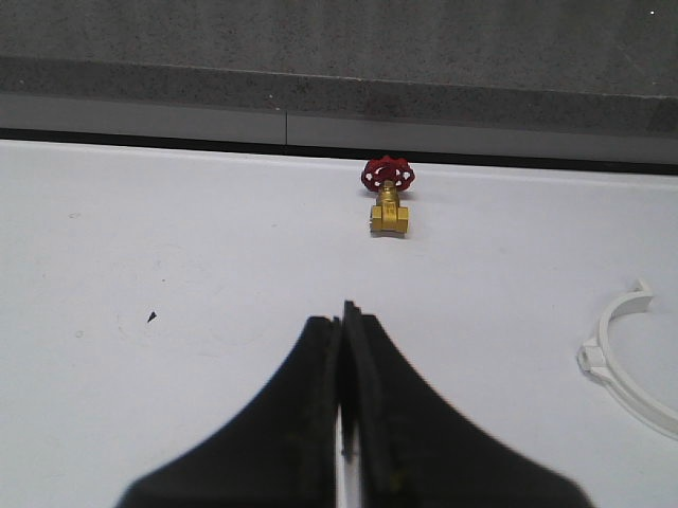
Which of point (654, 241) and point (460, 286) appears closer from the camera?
point (460, 286)

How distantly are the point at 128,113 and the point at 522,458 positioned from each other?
56.1cm

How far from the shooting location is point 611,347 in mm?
400

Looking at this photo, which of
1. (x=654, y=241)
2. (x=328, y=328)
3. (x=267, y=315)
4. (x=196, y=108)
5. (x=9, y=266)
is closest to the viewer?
(x=328, y=328)

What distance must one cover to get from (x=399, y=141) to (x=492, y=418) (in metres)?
0.311

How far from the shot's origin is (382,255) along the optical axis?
464 mm

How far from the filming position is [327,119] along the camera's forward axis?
545 millimetres

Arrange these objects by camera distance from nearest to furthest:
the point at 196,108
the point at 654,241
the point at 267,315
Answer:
the point at 267,315, the point at 654,241, the point at 196,108

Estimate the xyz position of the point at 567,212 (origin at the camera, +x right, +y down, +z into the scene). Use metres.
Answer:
(0.226, -0.018, 0.520)

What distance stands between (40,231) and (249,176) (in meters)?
0.196

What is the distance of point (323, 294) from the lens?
426mm

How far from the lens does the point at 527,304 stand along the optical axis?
428 mm

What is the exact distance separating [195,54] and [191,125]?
0.238ft

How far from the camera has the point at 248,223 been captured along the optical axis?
1.595 feet

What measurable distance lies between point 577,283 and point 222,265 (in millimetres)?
305

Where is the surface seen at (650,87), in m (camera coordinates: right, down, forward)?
(0.306, -0.141, 0.515)

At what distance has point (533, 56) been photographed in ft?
1.836

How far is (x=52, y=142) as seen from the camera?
0.569 metres

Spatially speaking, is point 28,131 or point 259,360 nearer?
point 259,360

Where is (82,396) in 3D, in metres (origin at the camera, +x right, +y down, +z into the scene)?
(-0.172, 0.111, 0.350)

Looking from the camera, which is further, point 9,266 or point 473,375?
point 9,266

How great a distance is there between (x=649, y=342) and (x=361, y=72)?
345 millimetres

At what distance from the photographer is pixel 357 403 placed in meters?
0.092
